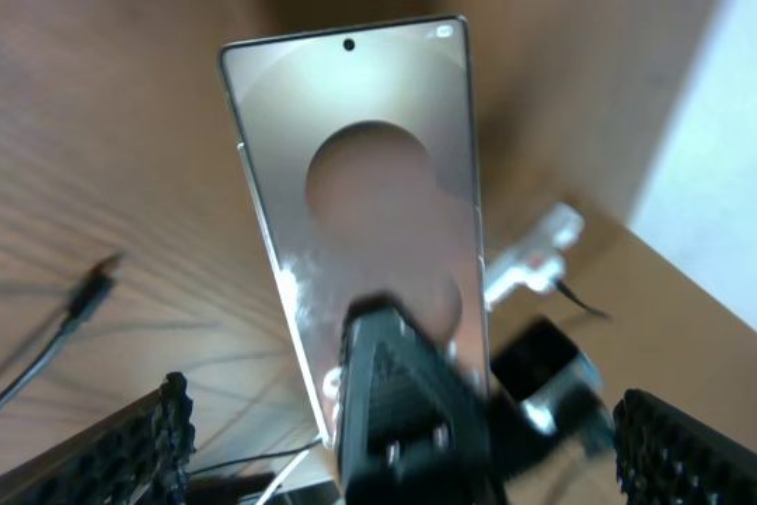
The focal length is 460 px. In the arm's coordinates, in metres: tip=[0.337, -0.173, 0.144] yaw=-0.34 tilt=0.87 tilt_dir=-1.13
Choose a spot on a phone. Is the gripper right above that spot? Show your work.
Phone: at (352, 97)
Where the gripper would land: (134, 52)
Gap right in the image ~ 0.043 m
Gap up in the image ~ 0.005 m (measured in the arm's xy plane; from this camera angle, the point appears below the landing spot)
Image right, in the arm's axes = (cos(yaw), sin(yaw)) = (cos(-0.34), sin(-0.34)) = (0.943, -0.333)
Image up, in the arm's axes = (-sin(yaw), cos(yaw)) = (0.333, 0.943)
Move = gap right * image right + gap up * image up = 0.043 * (0.943, -0.333) + 0.005 * (0.333, 0.943) = (0.042, -0.010) m
Goal = tip + move = (0.337, -0.173) + (0.042, -0.010) = (0.379, -0.183) m
Length of the move = sqrt(0.042**2 + (-0.010)**2) = 0.043 m
Lined up (within 0.02 m)? 0.043 >= 0.02, so no
